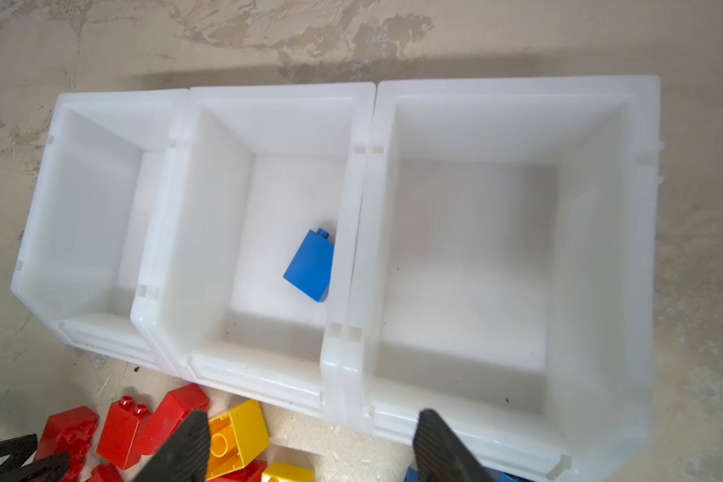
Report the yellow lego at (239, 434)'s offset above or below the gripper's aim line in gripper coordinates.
It's 11.4 centimeters down in the gripper's frame.
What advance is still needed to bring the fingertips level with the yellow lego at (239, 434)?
8.1 centimeters along the approach axis.
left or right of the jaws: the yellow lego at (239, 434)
Going by the photo, left.
